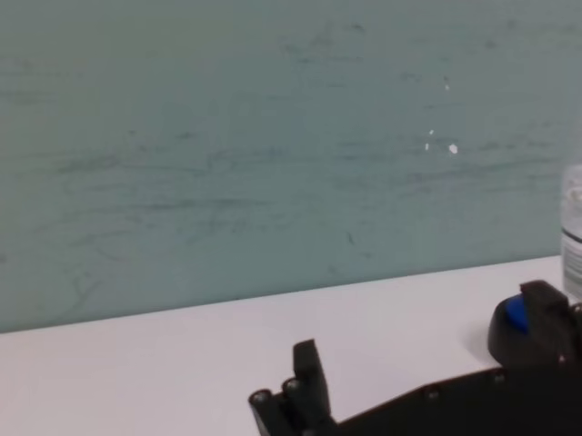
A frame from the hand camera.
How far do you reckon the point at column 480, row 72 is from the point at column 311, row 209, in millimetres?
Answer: They're about 200mm apart.
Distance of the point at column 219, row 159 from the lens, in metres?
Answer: Depth: 0.494m.
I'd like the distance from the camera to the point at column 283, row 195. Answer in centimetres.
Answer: 51.2cm or so.
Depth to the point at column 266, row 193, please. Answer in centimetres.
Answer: That's 50.9cm.
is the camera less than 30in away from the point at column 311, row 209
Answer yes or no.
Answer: Yes.
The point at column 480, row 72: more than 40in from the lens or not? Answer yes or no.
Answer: No.
